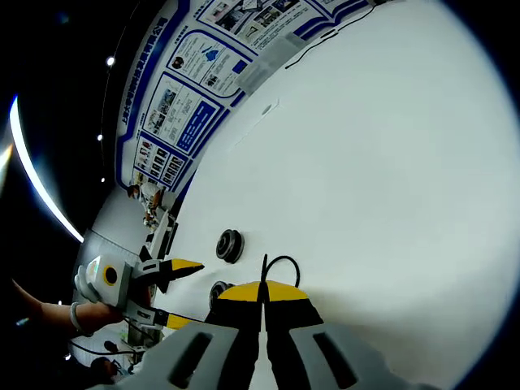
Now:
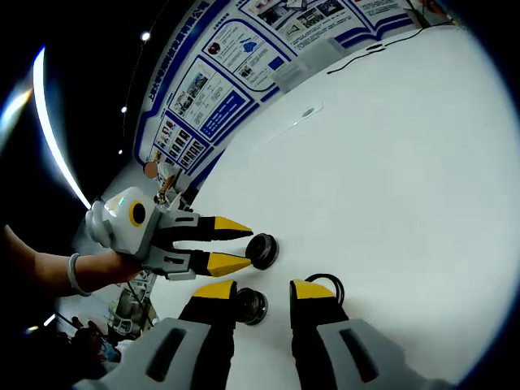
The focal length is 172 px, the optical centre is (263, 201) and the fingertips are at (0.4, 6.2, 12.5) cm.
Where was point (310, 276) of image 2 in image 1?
[271, 260]
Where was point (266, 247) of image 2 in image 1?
[231, 241]
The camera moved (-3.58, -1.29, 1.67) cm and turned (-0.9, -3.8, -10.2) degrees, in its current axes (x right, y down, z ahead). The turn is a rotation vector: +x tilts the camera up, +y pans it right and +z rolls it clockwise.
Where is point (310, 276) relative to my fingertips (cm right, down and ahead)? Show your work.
Match in image 1: (271, 260)
Lens distortion: too large to triangulate
Depth ≈ 14.5 cm
Right of the camera ≈ 4.4 cm
Down from the camera ≈ 7.0 cm
From the fingertips = (right, down, depth) - fingertips = (4.4, 7.0, 14.5) - (0.4, 6.2, 12.5) = (4.0, 0.8, 2.0) cm
Between the fingers? no
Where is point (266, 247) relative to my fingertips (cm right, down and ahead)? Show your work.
Match in image 1: (231, 241)
Lens distortion: small
Without the rotation = (231, 241) rotated by (0.9, 3.8, 10.2) degrees = (236, 233)
Shift in x = 236 - 266 = -30 px
Pixels from centre = 236 - 263 = -27 px
Depth = (focal length * move right - pixels from centre * move ahead) / shift = (172 * (-3.58) - (-27) * 1.67) / (-30) = (-615.76 - (-45.09)) / (-30) = -570.67 / (-30) = 19.0 cm
Right of the camera = (x - centre x) * depth / focal length = (266 - 263) * 19.0 / 172 = 0.3 cm
Down from the camera = (y - centre y) * depth / focal length = (247 - 201) * 19.0 / 172 = 5.1 cm
From the fingertips = (right, down, depth) - fingertips = (0.3, 5.1, 19.0) - (0.4, 6.2, 12.5) = (-0.1, -1.1, 6.5) cm
Between the fingers? no
